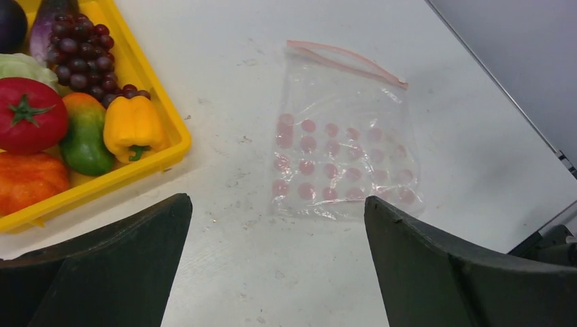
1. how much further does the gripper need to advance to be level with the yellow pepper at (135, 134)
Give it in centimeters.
approximately 17.6 centimeters
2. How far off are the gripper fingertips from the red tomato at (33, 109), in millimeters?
approximately 315 millimeters
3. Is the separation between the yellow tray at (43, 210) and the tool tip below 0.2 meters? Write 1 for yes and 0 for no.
0
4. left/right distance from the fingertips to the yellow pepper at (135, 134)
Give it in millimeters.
left by 184 millimeters
